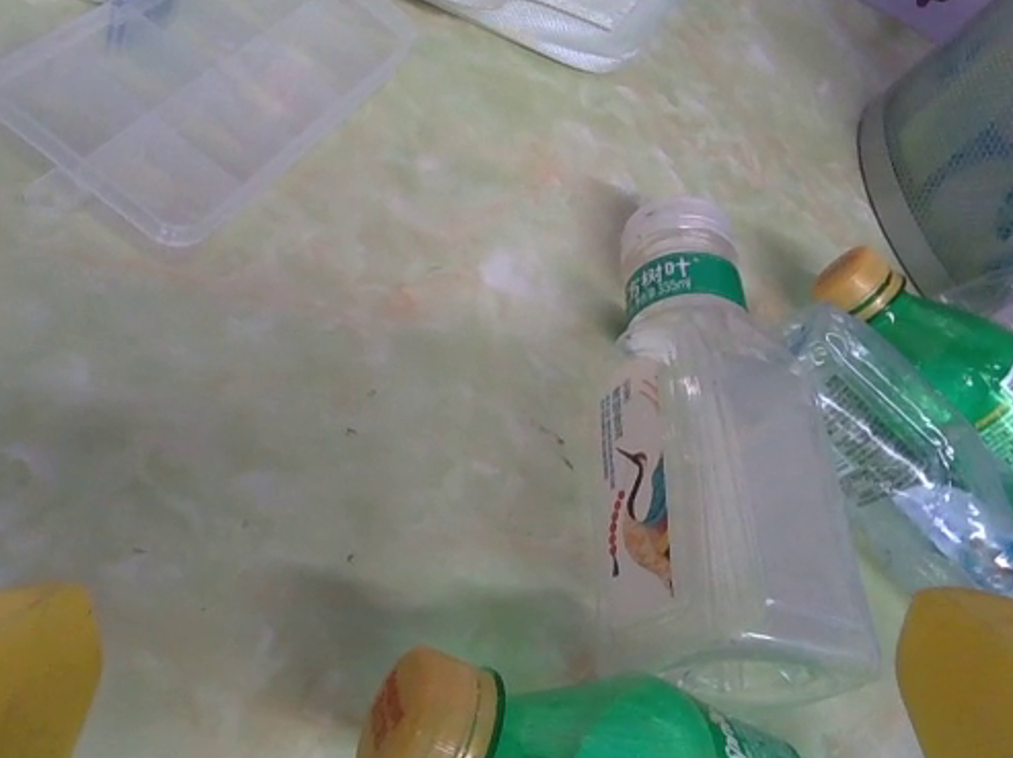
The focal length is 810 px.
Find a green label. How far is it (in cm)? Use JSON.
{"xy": [681, 274], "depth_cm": 26.2}
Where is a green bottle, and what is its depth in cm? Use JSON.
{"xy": [453, 746], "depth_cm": 15.4}
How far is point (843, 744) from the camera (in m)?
0.255
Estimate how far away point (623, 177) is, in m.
0.332
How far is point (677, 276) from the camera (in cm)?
26.1
